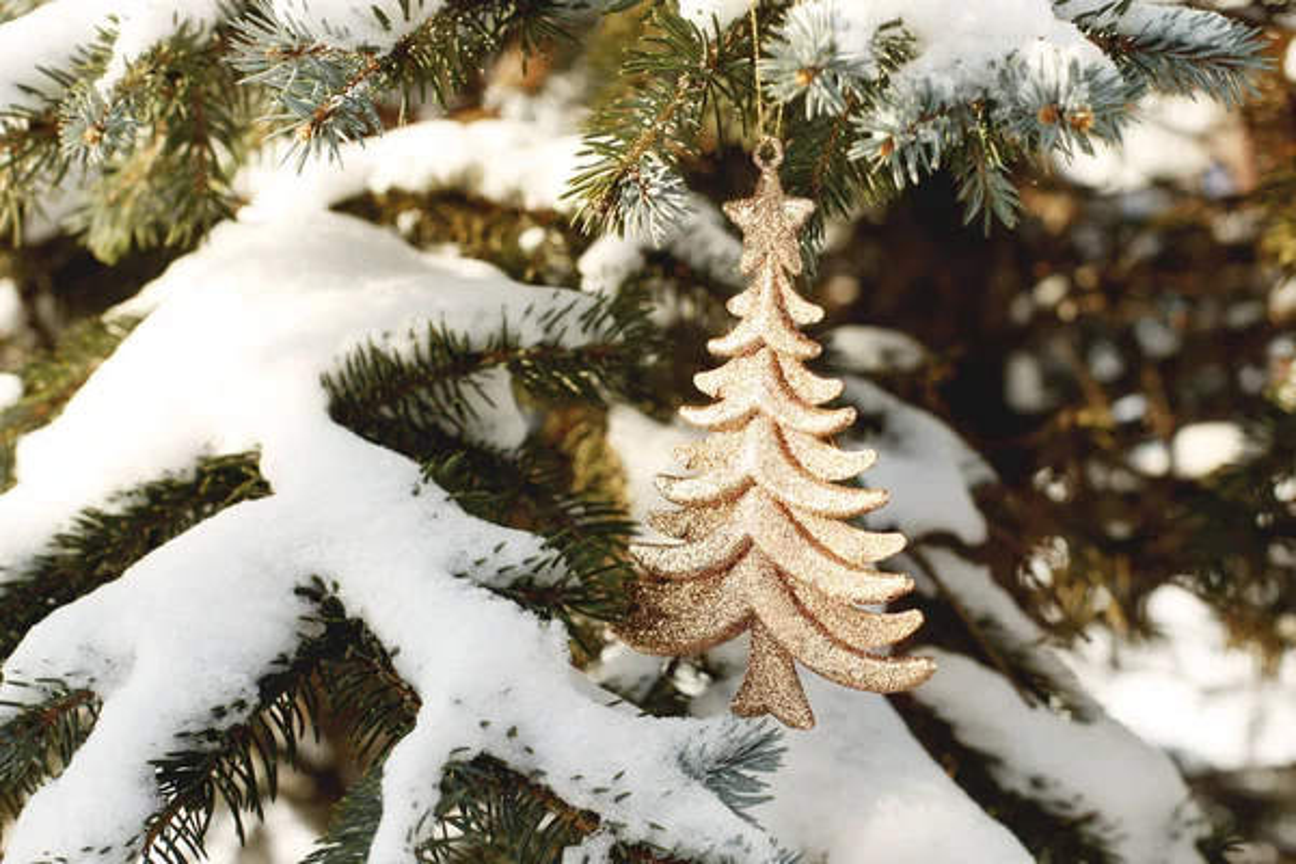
- the golden glitter christmas tree ornament at (774, 502) to the spot at pixel (381, 16) straight line: 13.0 cm
- range to the golden glitter christmas tree ornament at (774, 502): 34.3 cm
- nearer of the spot at pixel (1044, 711) and the spot at pixel (381, 16): the spot at pixel (381, 16)
- estimated depth of the spot at pixel (465, 549): 34.2 cm
- the spot at pixel (510, 27) depth value: 36.0 cm
